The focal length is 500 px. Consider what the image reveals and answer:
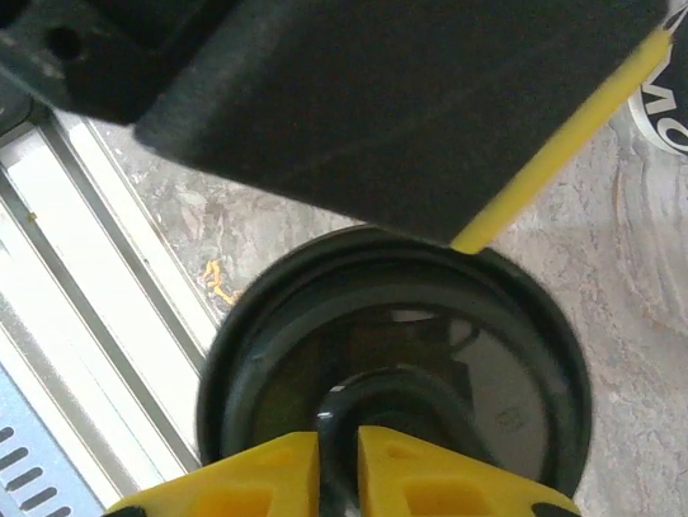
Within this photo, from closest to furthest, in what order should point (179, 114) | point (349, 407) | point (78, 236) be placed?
point (179, 114)
point (349, 407)
point (78, 236)

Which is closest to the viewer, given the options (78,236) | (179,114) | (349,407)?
(179,114)

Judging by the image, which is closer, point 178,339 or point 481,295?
point 481,295

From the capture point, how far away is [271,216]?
21.3 centimetres

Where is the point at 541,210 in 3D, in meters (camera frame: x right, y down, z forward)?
(0.087, -0.021, 0.220)

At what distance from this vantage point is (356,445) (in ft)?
0.31

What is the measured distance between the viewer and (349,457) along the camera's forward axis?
0.09m

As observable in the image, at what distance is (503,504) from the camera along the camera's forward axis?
0.06 m

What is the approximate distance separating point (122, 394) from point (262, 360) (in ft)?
0.48

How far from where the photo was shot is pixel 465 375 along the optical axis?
0.10m

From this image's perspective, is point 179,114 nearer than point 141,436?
Yes

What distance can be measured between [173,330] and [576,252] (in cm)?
18.3

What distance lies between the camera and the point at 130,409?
21.8 centimetres

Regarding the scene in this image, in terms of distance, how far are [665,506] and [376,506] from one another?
0.25 metres

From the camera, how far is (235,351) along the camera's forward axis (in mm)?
112

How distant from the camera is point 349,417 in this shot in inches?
3.68

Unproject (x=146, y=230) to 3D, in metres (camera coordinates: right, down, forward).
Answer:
(-0.084, -0.012, 0.210)

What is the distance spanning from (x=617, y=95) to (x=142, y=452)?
0.753 ft

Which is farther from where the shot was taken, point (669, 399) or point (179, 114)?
point (669, 399)

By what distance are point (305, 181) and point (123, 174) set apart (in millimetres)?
184

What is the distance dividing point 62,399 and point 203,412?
138 millimetres

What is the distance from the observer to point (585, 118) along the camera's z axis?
58 millimetres

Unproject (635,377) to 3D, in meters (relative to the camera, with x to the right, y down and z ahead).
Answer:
(0.136, 0.056, 0.231)
